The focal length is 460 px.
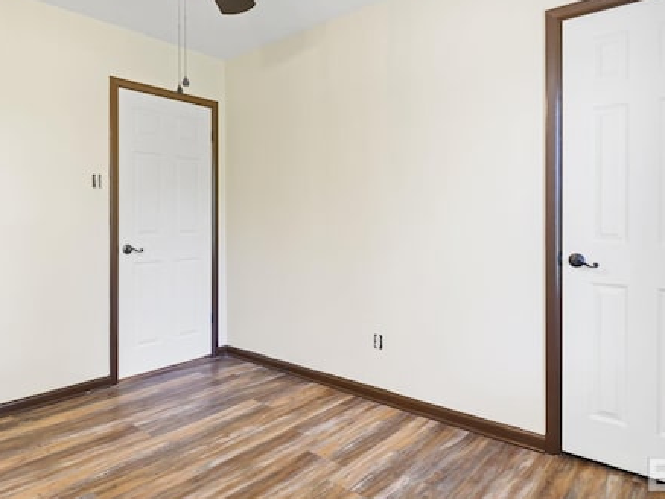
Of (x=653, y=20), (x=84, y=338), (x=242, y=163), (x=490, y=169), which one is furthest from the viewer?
(x=242, y=163)

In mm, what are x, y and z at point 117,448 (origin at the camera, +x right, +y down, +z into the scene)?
(-1135, 1044, 2393)

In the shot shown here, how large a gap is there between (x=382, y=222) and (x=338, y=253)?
1.43 feet

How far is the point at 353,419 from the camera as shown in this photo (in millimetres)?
2803

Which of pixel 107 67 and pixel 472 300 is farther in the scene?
pixel 107 67

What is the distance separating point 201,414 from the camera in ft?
9.27

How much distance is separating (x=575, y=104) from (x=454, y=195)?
747mm

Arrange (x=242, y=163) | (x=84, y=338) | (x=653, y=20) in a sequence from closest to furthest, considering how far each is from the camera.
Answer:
1. (x=653, y=20)
2. (x=84, y=338)
3. (x=242, y=163)

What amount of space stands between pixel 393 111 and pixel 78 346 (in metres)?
2.65

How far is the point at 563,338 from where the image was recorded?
7.70 ft

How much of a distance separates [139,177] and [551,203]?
9.18ft

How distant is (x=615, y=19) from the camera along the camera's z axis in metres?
2.14

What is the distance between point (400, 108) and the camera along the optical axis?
113 inches

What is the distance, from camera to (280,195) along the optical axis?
11.8ft

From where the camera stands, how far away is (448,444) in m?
2.50

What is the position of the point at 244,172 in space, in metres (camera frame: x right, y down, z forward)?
(-0.76, -0.66, 3.85)

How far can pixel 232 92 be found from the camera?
154 inches

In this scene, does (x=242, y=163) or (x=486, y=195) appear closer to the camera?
(x=486, y=195)

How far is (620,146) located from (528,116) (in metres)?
0.45

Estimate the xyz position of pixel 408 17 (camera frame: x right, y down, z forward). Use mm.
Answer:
(468, -1443, 2796)

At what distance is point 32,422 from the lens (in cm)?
267

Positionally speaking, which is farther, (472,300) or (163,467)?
(472,300)

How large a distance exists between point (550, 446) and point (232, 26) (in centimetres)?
332
